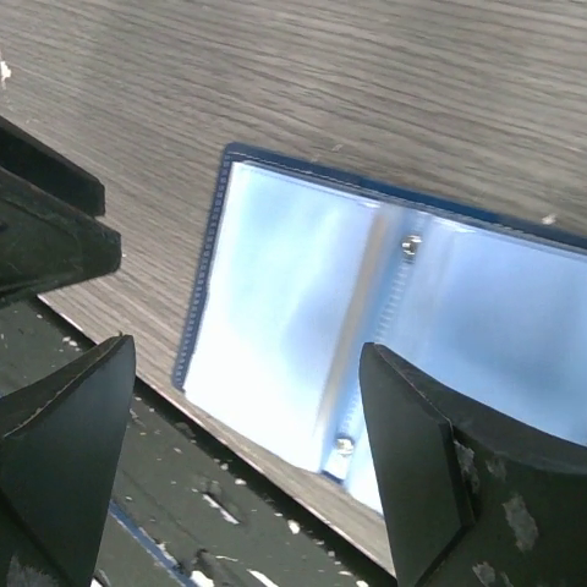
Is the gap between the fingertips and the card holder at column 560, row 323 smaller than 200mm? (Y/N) Y
